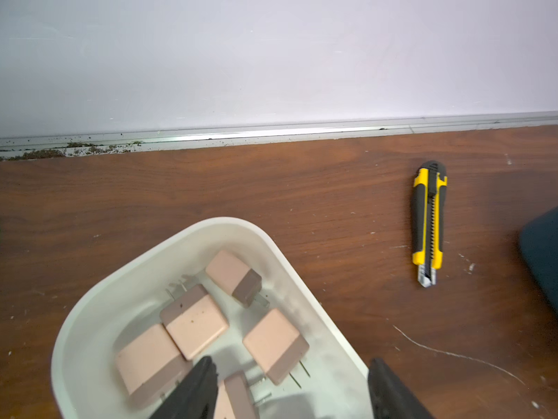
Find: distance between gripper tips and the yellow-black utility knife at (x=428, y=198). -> 27.9 centimeters
